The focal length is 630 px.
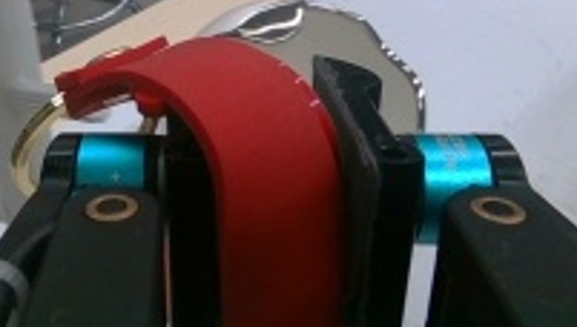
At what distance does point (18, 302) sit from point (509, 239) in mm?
55

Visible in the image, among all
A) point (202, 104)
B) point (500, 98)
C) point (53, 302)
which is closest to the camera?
point (53, 302)

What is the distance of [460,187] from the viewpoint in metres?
0.089

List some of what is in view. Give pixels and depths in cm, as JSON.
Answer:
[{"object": "red curved strap", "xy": [256, 190], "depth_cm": 8.3}]

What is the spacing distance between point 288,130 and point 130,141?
2.4cm

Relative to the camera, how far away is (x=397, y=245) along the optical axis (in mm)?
85

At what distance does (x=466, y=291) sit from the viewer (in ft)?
0.241

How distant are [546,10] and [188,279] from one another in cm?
55.2

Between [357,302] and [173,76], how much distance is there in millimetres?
41

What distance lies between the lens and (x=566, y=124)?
1.548 ft

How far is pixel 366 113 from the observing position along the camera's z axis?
0.092 meters

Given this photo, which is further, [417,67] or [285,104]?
[417,67]

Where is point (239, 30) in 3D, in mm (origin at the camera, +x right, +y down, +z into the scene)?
(-24, -66, 301)

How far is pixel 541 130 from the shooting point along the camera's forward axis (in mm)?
463

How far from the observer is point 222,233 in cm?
8.3

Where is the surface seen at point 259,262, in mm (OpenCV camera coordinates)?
(-4, 13, 86)

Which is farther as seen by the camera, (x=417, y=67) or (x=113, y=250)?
(x=417, y=67)

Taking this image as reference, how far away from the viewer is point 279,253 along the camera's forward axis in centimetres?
8.6
